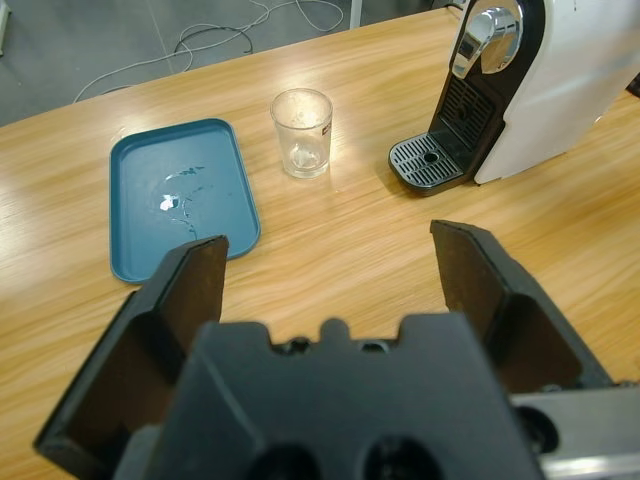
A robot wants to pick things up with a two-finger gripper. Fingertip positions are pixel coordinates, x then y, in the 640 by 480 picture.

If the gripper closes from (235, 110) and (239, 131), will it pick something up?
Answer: No

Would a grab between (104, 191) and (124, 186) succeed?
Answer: Yes

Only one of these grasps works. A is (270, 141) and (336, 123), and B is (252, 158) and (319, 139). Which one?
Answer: A

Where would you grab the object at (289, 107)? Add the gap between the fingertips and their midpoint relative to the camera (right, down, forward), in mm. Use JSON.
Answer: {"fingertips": [[266, 131], [338, 126]], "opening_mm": 90, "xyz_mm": [-29, -162, 370]}

